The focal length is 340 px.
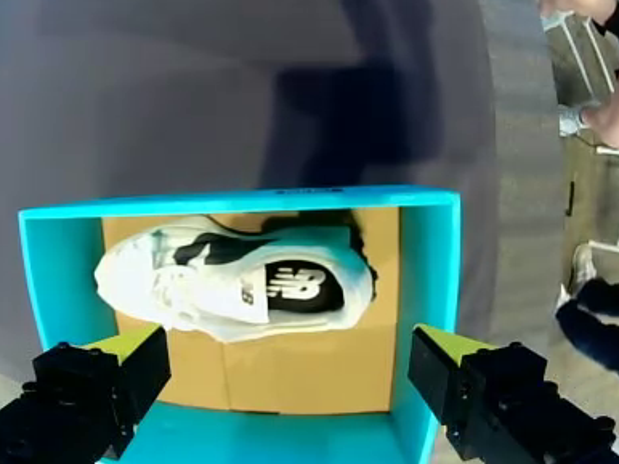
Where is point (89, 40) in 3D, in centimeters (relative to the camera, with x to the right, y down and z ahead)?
(-29.3, -24.9, 32.8)

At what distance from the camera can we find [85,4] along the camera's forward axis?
1.041 ft

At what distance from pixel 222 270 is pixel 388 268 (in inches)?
7.34

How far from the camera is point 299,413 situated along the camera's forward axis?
0.399 metres

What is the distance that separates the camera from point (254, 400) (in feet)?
1.303

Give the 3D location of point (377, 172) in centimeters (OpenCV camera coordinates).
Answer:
(7.4, -6.3, 35.6)

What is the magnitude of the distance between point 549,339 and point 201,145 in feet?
1.780

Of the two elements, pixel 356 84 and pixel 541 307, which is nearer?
pixel 356 84

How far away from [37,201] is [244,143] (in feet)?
1.038

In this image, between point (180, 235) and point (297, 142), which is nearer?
point (180, 235)

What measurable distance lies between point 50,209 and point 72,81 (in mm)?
230

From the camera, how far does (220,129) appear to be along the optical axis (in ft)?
1.146

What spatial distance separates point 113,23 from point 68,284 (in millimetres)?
332

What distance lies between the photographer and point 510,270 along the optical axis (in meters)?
0.375

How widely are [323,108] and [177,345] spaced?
1.090 feet

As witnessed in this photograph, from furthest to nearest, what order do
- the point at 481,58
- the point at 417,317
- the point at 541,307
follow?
the point at 541,307 > the point at 481,58 > the point at 417,317

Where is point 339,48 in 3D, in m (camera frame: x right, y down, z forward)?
(0.035, -0.200, 0.335)

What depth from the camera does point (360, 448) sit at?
33.5cm

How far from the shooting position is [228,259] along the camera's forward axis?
0.282 metres

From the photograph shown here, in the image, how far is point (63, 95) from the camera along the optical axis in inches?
13.37

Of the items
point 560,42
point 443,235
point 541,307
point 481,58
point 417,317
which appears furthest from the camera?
point 560,42

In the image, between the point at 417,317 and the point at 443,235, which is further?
the point at 417,317

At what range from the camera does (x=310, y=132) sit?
350 millimetres
